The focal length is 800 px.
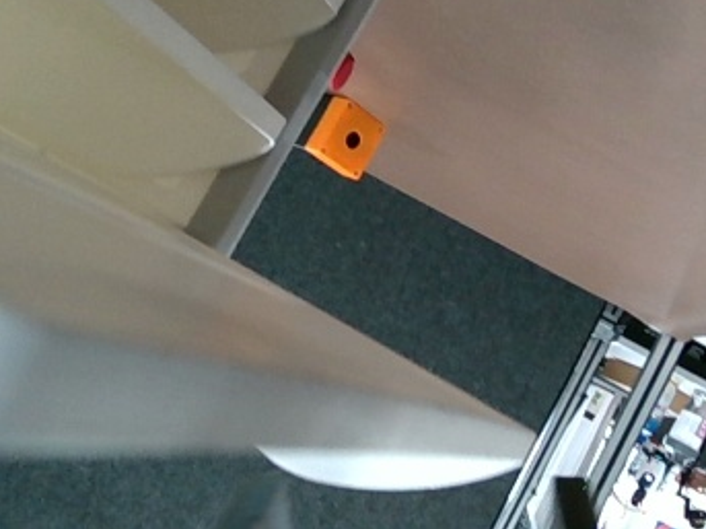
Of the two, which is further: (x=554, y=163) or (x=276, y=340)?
(x=554, y=163)

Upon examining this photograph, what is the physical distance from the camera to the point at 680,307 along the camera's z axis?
3.585ft

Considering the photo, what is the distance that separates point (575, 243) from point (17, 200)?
3.268ft

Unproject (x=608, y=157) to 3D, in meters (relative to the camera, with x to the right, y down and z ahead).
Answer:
(0.216, -0.091, 0.651)

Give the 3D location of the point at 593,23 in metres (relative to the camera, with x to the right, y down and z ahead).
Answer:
(0.138, -0.139, 0.441)

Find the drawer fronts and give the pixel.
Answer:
(48, 91)

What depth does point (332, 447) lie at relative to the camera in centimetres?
12.9

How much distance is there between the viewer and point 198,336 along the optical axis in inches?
4.07

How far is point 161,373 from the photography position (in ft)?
0.286

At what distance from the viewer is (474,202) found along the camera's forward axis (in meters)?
1.192

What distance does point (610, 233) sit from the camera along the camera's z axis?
0.895 meters

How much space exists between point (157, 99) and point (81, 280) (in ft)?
0.855

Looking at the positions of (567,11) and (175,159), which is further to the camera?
(567,11)

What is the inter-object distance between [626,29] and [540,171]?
39.2cm

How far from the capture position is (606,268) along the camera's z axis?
111.5 cm

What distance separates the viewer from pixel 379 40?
686 mm

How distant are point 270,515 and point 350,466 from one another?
0.020 meters

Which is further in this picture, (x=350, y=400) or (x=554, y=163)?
(x=554, y=163)
